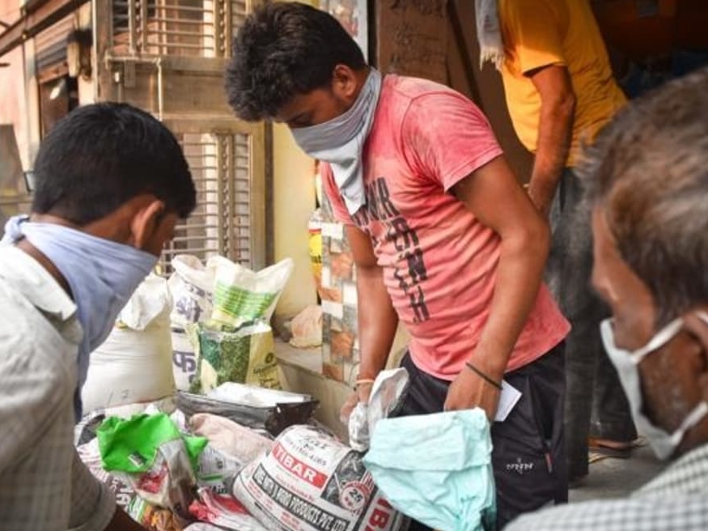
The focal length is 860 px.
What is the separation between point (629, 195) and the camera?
77cm

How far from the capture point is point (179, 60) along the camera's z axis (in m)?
4.76

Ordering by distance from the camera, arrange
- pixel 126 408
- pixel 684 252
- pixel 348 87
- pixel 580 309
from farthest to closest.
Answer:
pixel 126 408 → pixel 580 309 → pixel 348 87 → pixel 684 252

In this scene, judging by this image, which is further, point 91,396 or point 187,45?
point 187,45

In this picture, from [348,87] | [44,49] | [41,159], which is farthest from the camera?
[44,49]

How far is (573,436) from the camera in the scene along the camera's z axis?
3040 mm

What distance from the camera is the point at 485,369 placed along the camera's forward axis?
1.91 m

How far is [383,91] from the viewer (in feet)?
6.80

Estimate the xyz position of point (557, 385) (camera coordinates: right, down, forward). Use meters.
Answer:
(0.49, 0.29, 2.08)

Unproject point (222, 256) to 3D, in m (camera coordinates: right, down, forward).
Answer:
(-0.78, -0.05, 5.06)

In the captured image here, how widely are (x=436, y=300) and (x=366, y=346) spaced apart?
434 millimetres

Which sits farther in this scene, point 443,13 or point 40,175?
point 443,13

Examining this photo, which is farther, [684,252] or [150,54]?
[150,54]

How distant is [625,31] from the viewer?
4516 mm

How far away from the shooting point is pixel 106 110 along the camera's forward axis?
1.49m

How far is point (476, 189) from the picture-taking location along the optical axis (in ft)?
6.26

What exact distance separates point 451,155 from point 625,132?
3.64ft

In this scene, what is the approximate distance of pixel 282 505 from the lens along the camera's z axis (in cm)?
251

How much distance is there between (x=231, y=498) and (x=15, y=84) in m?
9.53

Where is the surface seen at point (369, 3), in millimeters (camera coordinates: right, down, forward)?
(69, -1183, 3879)

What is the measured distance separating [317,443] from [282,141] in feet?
9.98

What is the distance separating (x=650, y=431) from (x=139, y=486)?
235 cm

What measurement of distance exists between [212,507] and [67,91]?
7.17m
